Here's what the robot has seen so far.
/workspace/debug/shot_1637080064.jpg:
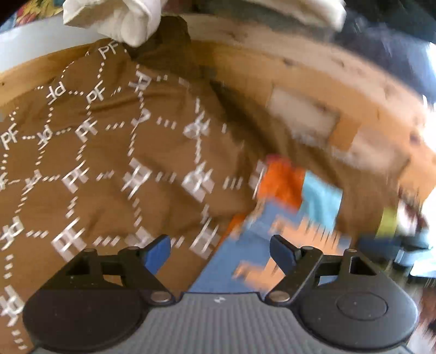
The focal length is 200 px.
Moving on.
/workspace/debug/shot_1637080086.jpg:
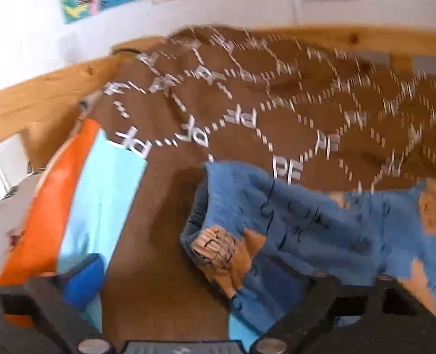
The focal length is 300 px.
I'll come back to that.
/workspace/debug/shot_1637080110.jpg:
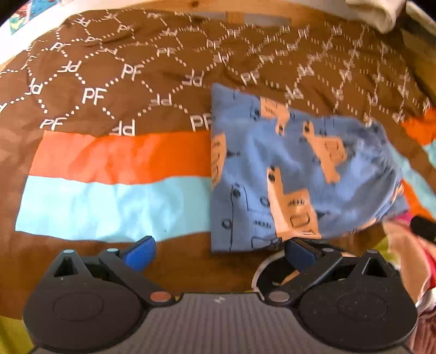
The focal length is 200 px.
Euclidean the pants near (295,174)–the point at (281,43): 0.410 meters.
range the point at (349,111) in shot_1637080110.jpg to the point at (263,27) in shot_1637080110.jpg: 0.344 meters.
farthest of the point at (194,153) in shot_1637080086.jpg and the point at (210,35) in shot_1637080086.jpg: The point at (210,35) in shot_1637080086.jpg.
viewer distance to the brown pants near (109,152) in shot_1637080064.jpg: 0.177 meters.
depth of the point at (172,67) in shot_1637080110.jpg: 0.271 meters.
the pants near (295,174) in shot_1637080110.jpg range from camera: 0.178 meters.
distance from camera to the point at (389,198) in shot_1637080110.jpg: 0.149 meters.
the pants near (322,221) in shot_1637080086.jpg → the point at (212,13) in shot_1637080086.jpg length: 0.541 meters.
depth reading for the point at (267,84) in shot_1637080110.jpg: 0.290 meters.
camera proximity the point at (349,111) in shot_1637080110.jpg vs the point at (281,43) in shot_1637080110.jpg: The point at (349,111) in shot_1637080110.jpg.
